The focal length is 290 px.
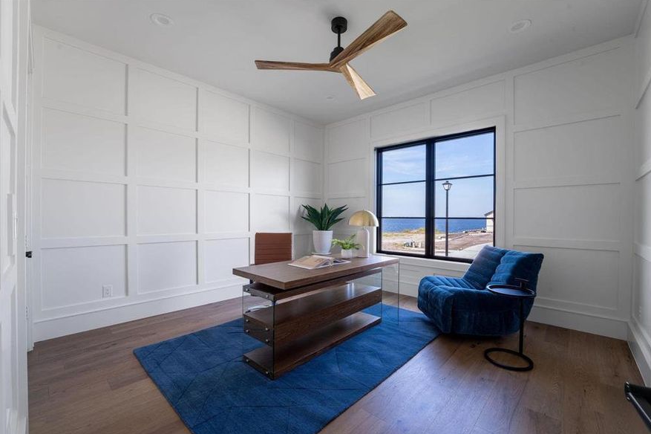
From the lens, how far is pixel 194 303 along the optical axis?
378 cm

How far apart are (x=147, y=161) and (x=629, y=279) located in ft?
17.0

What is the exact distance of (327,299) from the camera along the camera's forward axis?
280 cm

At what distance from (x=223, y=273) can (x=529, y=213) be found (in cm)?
395

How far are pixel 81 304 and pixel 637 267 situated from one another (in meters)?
5.31

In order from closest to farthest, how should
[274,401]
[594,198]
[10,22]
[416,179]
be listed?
[10,22] < [274,401] < [594,198] < [416,179]

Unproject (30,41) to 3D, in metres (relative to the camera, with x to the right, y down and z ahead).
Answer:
(-2.35, -1.39, 2.36)

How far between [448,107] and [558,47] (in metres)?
1.24

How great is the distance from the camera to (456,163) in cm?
409

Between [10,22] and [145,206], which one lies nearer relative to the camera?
[10,22]

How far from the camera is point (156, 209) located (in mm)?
3497

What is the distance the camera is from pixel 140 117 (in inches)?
132

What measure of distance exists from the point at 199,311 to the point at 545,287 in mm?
4050

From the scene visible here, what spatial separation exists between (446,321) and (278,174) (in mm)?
3280

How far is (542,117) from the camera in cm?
325

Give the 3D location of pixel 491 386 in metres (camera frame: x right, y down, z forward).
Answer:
(1.19, 1.20, 2.06)

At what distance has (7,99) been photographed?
82cm

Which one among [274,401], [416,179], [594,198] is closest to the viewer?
[274,401]

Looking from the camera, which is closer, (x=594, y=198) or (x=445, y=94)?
(x=594, y=198)

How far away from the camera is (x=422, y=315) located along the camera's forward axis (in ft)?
11.4

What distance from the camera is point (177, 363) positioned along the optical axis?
2.34m

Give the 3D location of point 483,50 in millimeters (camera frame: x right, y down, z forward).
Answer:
(1670, -1750, 3075)

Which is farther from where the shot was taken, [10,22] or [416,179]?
[416,179]
